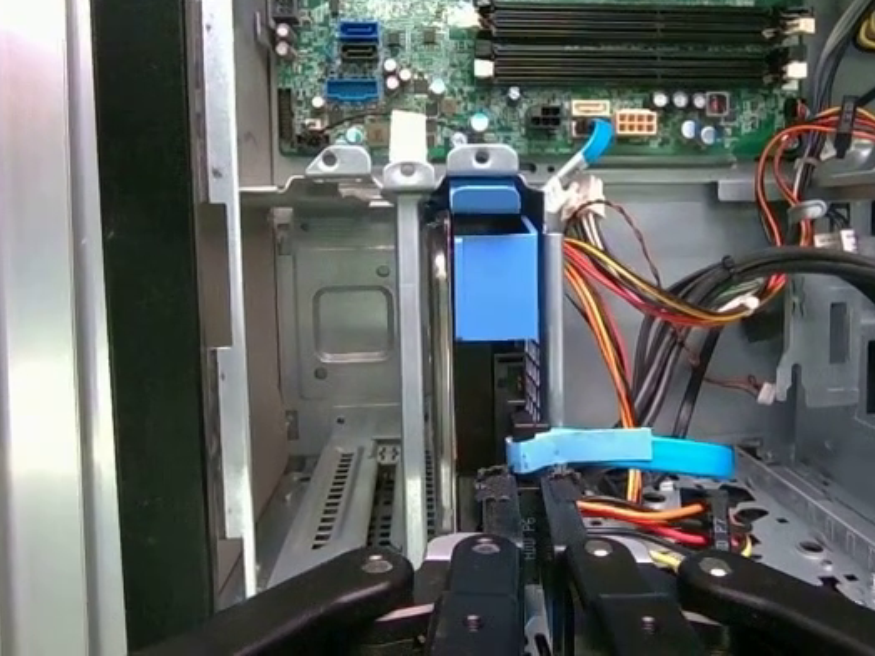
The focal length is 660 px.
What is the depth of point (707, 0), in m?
0.31
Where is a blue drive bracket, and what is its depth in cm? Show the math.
Location: (623, 448)
Endpoints: (506, 449), (733, 455)
Size in the image = √((733 - 506)² + (455 - 449)²) = 227 px
True size ≈ 5.9 cm
Distance from the camera = focal length · true size / size in the image = 660 · 5.9 / 227 = 17.2 cm
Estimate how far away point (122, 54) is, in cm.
13.6
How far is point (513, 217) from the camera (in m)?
0.17
